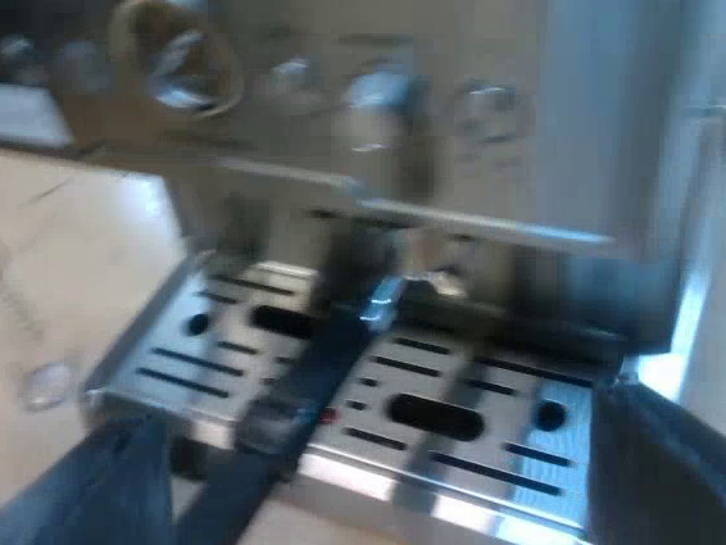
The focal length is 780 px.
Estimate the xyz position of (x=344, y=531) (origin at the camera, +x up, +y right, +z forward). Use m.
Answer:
(-0.143, -0.010, 0.434)

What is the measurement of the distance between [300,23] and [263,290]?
0.962 feet

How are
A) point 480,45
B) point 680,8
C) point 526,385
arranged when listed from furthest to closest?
point 526,385 → point 480,45 → point 680,8

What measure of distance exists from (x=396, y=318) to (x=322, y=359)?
0.15 m

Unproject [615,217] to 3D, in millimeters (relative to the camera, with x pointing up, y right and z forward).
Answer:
(16, 71, 222)

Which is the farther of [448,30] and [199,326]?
[199,326]

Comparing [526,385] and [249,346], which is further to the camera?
[249,346]

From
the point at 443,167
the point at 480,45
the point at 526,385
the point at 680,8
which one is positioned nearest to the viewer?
the point at 680,8

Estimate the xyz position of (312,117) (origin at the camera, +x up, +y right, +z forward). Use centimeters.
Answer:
(4.8, -1.6, 24.1)

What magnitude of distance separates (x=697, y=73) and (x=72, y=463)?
0.18m

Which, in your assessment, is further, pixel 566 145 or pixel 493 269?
pixel 493 269

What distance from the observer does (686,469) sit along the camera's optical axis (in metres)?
0.08

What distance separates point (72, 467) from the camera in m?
0.09

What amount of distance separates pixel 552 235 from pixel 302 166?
0.08 m

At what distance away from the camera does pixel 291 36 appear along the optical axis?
22.1 centimetres

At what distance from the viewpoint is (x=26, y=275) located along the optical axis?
24.89 inches

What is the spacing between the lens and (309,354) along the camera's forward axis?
31.5 cm

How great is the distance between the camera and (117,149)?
299 mm

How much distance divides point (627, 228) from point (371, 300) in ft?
0.43

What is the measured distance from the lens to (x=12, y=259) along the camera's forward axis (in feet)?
2.13

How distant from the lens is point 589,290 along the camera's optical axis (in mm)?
411

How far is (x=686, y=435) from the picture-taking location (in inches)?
3.52

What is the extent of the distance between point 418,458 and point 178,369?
0.16 meters
